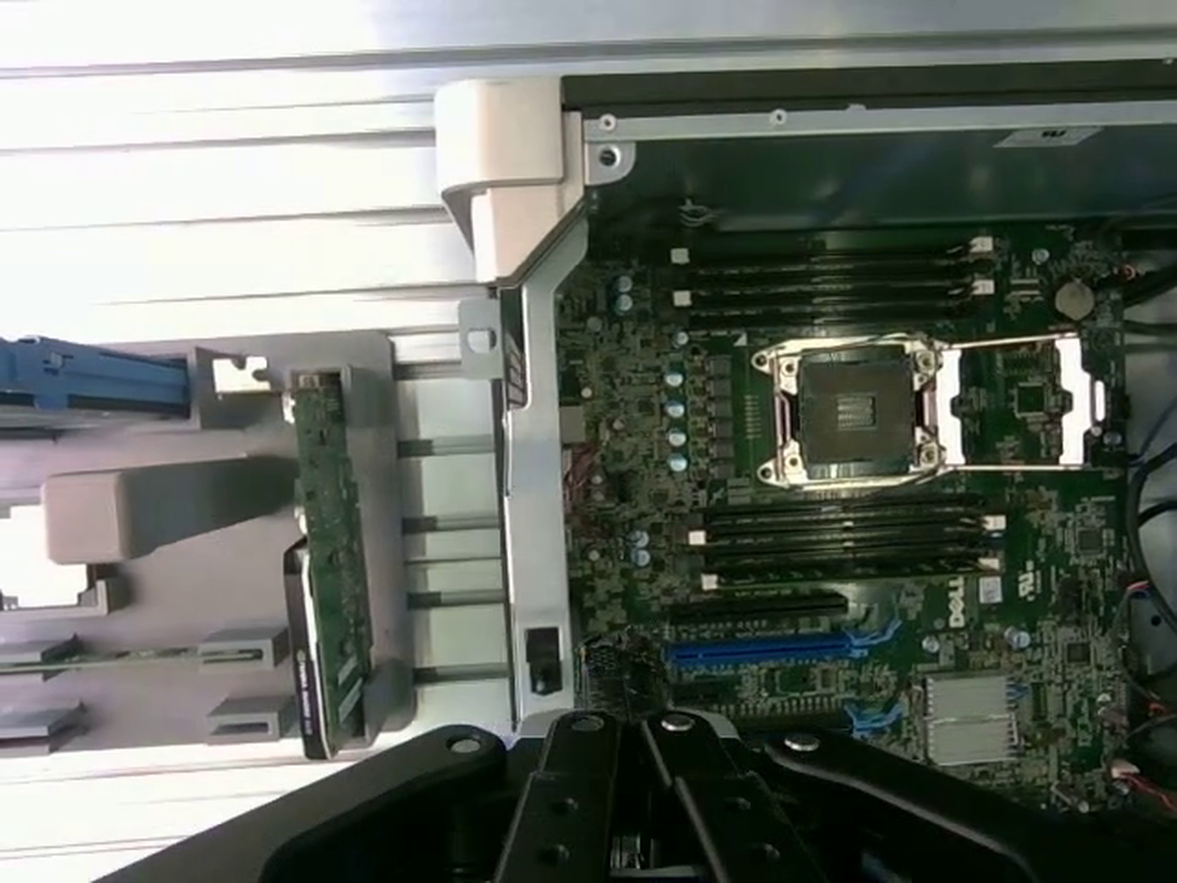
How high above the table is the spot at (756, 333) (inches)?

about 0.6 in

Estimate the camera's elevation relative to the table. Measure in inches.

about 14.8 in

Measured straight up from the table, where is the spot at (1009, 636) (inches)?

about 0.6 in

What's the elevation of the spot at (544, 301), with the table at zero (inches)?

about 6.0 in

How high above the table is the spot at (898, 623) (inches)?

about 1.1 in

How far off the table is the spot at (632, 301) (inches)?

about 0.7 in

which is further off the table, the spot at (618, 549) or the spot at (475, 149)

the spot at (475, 149)

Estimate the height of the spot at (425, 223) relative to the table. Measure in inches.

about 0.0 in

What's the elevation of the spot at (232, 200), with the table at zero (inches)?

about 0.0 in

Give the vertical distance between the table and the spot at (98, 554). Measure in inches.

about 5.8 in

